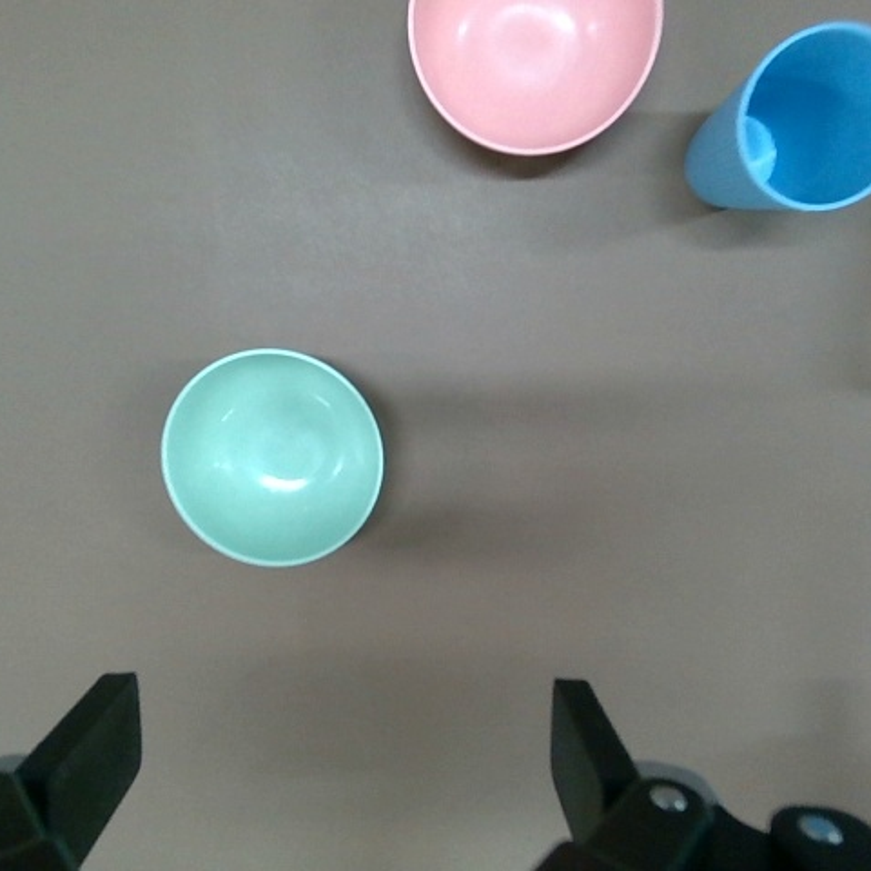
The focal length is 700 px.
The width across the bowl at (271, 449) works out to 13.6 centimeters.
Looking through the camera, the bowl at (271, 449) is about 46.6 centimeters away.
